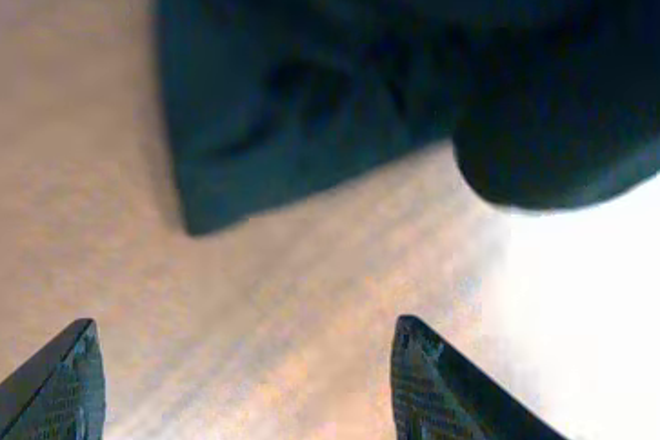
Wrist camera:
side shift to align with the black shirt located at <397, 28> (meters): 0.087 right
